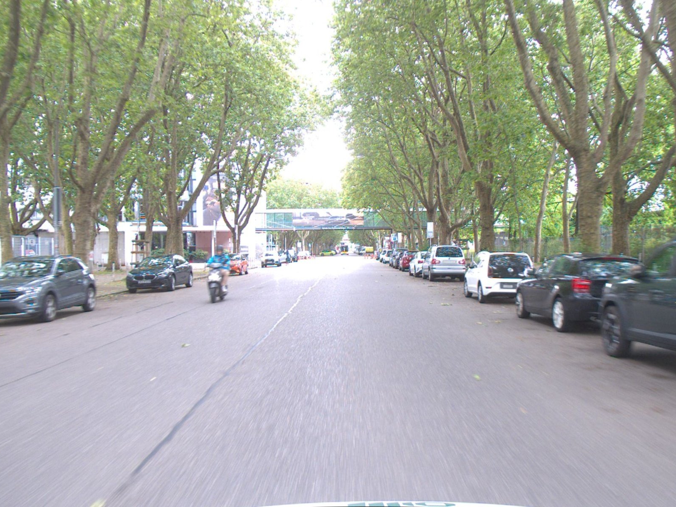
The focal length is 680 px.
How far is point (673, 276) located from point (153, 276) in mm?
22195

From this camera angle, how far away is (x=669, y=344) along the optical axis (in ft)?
26.8

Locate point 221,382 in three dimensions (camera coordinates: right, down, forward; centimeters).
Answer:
(-134, 141, 793)

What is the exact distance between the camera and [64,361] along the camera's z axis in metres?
10.1

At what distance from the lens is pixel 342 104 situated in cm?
5225

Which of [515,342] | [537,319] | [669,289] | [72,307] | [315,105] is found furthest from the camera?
[315,105]

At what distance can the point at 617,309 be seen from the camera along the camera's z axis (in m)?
9.56

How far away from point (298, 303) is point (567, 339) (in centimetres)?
879

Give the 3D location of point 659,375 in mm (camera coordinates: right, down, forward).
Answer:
(3869, 1404, 8058)

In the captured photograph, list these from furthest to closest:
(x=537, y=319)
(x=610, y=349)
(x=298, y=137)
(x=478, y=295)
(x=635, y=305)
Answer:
(x=298, y=137) → (x=478, y=295) → (x=537, y=319) → (x=610, y=349) → (x=635, y=305)

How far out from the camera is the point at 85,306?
18.9m

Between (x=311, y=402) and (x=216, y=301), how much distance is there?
14200 mm

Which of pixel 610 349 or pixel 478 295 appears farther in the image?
pixel 478 295

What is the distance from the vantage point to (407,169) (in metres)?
72.5

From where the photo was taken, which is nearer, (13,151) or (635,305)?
(635,305)

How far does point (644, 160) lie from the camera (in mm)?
39178

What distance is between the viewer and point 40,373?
29.9ft

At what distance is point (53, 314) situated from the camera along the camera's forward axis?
16642 mm

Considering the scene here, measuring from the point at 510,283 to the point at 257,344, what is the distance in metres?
10.5

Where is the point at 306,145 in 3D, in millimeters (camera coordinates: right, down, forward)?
(-2918, -9653, 64417)

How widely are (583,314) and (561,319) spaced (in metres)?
0.67

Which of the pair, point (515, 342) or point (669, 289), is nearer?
point (669, 289)

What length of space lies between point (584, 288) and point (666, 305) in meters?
4.06
